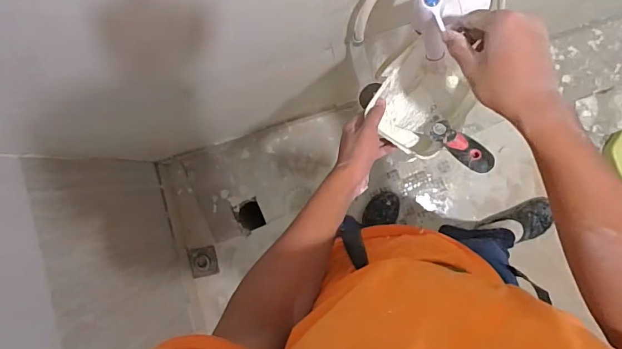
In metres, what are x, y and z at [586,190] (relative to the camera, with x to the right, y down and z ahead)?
(0.242, 0.014, 0.364)

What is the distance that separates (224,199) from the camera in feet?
4.788

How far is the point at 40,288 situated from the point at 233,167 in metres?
0.717

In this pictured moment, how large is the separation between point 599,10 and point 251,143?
1.138 metres

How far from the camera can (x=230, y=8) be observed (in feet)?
1.813

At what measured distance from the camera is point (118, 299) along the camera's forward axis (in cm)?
101.6

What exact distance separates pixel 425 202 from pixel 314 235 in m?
0.961

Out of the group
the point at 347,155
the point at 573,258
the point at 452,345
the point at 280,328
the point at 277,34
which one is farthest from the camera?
the point at 277,34

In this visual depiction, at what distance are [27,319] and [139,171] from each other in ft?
2.015

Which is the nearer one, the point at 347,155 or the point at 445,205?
the point at 347,155

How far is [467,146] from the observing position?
51.8 centimetres

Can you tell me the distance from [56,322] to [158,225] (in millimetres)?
552

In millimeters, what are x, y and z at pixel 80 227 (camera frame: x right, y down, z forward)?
(-566, 129, 1017)

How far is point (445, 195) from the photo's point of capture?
54.91 inches

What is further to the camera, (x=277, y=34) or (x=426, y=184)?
(x=426, y=184)

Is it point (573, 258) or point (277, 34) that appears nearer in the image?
point (573, 258)

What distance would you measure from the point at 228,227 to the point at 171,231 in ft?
0.633

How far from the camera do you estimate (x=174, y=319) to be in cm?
141.0

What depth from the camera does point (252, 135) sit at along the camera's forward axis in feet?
4.686

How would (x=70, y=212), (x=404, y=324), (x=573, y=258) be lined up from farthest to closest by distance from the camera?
(x=70, y=212)
(x=573, y=258)
(x=404, y=324)

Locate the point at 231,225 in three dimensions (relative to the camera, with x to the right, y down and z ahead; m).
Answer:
(-0.283, 0.181, 1.467)

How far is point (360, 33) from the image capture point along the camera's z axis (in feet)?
2.309

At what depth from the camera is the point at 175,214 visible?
4.722 ft
